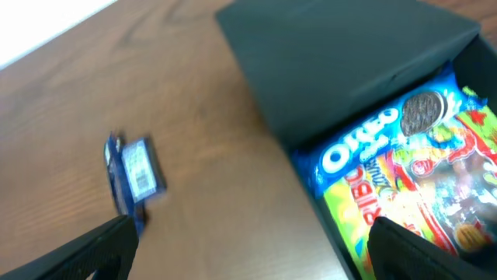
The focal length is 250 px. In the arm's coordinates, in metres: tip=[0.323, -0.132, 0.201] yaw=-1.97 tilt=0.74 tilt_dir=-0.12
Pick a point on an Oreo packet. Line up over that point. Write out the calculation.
Oreo packet: pixel (432, 103)
Spot straight below the gripper: (291, 212)
Offset right in the image ~ 0.137 m
Offset up in the image ~ 0.101 m
Image right, in the arm's axes = (cos(yaw), sin(yaw)) = (cos(-1.97), sin(-1.97)) = (-0.389, -0.921)
Image up, in the arm's axes = (-sin(yaw), cos(yaw)) = (0.921, -0.389)
Move = offset right * image right + offset up * image up = 0.137 * (-0.389, -0.921) + 0.101 * (0.921, -0.389) = (0.040, -0.165) m
New position = tip + move = (0.323, -0.132) + (0.040, -0.165) = (0.363, -0.297) m
Distance to move = sqrt(0.040**2 + (-0.165)**2) = 0.170 m
Lined up before moving (within 0.02 m)? 0.170 >= 0.02, so no
